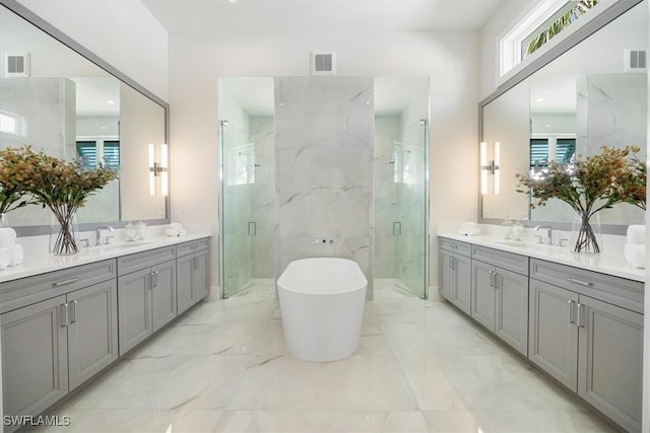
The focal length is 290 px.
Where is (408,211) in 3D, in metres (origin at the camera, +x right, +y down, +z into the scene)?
(1.25, -0.08, 4.40)

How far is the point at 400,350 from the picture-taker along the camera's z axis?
2494 millimetres

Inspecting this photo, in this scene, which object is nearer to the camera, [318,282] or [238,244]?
[318,282]

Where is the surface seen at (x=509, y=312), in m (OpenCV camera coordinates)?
(1.51, 0.79, 2.41)

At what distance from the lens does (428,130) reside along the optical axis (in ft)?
12.7

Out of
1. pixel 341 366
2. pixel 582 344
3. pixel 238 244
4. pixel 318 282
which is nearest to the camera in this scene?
pixel 582 344

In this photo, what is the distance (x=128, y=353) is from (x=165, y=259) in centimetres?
83

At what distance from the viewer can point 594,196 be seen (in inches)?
80.8

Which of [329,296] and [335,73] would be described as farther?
[335,73]

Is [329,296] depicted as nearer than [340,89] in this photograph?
Yes

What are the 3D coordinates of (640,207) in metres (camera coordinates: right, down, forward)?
(2.00, -0.06, 1.86)

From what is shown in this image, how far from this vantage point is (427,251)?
12.7 feet

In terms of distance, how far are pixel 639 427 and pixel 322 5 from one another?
419 cm

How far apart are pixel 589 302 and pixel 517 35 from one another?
3.01 m

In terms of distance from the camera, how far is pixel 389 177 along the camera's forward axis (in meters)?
4.75

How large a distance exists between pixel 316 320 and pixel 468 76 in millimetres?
3649

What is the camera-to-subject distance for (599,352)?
159 centimetres

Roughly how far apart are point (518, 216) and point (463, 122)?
1.46 meters

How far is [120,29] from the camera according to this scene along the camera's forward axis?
301cm

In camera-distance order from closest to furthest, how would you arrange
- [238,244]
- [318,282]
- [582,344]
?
[582,344]
[318,282]
[238,244]

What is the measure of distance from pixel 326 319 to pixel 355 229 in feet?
5.55

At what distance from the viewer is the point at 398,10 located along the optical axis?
341 cm

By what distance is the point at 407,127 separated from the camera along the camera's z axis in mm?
4582
